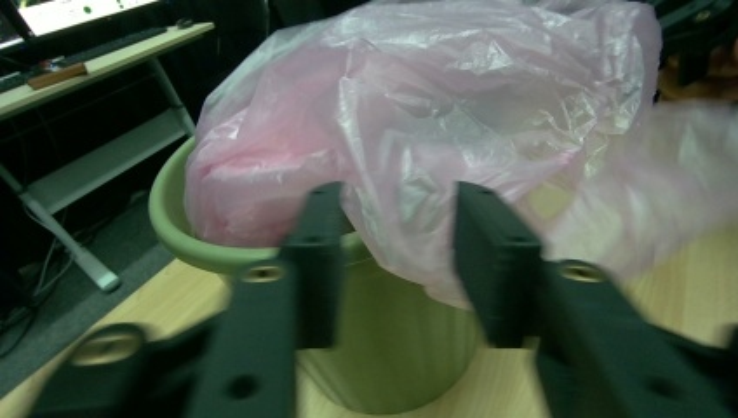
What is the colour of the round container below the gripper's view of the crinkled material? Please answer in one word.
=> Green
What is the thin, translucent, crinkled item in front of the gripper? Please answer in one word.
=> Bag
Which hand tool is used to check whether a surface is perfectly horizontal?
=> A spirit level
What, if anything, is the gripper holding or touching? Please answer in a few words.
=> Possibly the thin pink plastic
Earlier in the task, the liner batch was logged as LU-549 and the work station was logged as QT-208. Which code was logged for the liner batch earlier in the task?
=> LU-549
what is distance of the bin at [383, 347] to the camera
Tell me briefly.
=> Approximately 0.217 m.
